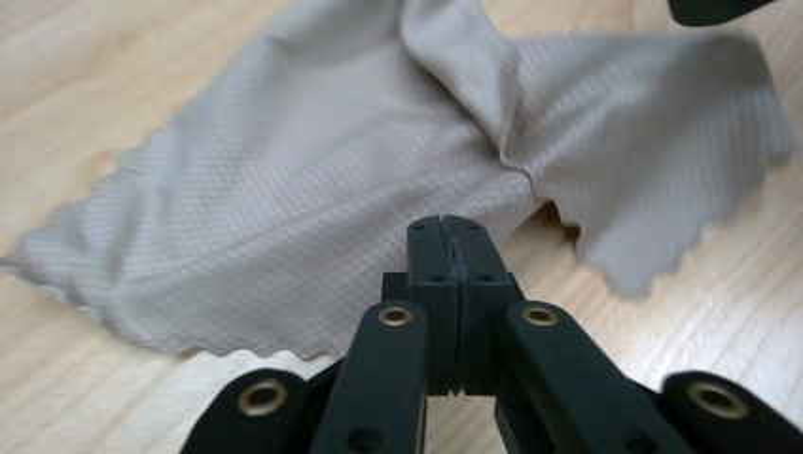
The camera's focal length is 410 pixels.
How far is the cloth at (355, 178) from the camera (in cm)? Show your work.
True size ≈ 24.7 cm
Edges: (105, 178), (762, 178)
Size in the image = 762 - 105 = 657 px
Distance = focal length * true size / size in the image = 410 * 24.7 / 657 = 15.4 cm
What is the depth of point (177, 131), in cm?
17.4
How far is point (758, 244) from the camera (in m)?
0.137
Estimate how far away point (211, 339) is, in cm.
13.0
